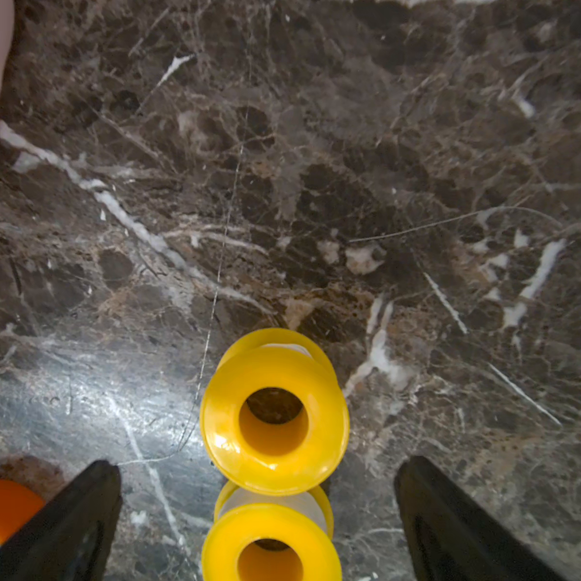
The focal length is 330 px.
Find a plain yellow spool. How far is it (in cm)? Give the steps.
Pixel: (277, 459)
Edges: (202, 439), (340, 390)
Span in pixels = sqrt((340 - 202)^2 + (439 - 390)^2) = 146 px
Actual span: about 5.7 cm
Depth = focal length * actual span / span in pixels = 330 * 5.7 / 146 = 12.9 cm
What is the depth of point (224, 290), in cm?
14.7
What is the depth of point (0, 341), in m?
0.16
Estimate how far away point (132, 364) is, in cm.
15.5
